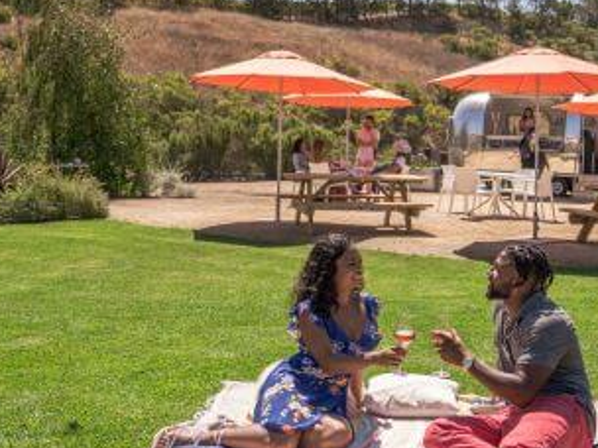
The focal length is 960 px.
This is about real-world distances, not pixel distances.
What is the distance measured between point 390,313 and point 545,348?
368 cm

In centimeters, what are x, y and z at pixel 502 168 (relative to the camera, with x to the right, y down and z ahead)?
(509, -141, 2365)

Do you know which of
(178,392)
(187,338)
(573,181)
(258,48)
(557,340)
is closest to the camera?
(557,340)

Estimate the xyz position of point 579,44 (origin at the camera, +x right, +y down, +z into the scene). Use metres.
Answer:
(17.56, -11.31, 59.08)

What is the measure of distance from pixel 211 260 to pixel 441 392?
5749mm

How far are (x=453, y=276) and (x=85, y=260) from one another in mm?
3803

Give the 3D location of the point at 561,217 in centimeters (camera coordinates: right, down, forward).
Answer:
(449, -12, 1605)

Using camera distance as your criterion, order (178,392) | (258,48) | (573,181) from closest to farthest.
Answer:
(178,392)
(573,181)
(258,48)

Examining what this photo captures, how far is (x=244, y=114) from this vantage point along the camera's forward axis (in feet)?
92.8

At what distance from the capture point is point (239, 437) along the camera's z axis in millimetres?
4233

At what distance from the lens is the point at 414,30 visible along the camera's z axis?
62537 millimetres

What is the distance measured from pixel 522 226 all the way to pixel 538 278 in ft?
33.1

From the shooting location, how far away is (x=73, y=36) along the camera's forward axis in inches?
685

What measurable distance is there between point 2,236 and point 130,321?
5174 millimetres

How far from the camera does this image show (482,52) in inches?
2207

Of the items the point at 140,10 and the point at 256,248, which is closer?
the point at 256,248

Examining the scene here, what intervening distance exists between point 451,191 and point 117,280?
7751 mm

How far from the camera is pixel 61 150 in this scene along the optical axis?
17348 millimetres

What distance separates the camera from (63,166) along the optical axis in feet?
53.8

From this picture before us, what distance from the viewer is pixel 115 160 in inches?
699

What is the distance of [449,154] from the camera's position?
2422 cm

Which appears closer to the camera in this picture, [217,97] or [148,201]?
[148,201]

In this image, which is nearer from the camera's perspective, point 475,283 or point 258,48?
point 475,283
